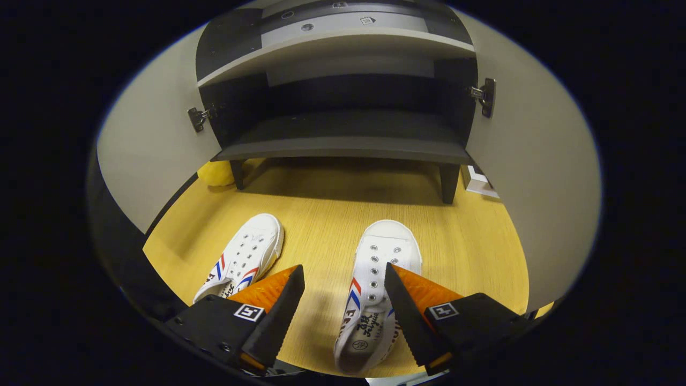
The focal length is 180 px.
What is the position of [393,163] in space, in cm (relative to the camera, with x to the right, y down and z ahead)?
(11.3, -8.8, 38.2)

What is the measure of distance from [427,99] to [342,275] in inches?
18.56

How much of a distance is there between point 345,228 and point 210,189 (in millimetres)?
414

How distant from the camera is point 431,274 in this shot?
192 millimetres

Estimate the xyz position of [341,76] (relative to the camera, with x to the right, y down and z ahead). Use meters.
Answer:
(-0.010, -0.350, 0.336)

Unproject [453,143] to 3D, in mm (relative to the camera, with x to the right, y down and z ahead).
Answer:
(167, -93, 213)

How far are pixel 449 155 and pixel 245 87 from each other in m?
0.467

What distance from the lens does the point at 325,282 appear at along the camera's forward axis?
20.4cm

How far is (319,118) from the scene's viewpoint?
0.329m

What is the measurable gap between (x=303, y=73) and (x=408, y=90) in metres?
0.283

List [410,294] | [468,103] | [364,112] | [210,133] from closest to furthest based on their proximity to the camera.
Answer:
[410,294] → [468,103] → [210,133] → [364,112]

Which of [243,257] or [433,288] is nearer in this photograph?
[433,288]

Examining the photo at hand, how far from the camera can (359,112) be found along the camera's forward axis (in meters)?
0.341

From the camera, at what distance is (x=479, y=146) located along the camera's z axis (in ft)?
0.513

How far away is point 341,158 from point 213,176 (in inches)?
12.86

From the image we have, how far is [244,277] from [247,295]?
0.106 meters

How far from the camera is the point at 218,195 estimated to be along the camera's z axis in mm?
357

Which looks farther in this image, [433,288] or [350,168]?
[350,168]

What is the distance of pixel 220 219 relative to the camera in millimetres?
298

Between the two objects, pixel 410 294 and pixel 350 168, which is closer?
pixel 410 294

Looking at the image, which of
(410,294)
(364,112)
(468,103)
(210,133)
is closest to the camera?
(410,294)

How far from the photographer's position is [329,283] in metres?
0.202

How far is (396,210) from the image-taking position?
0.932 feet
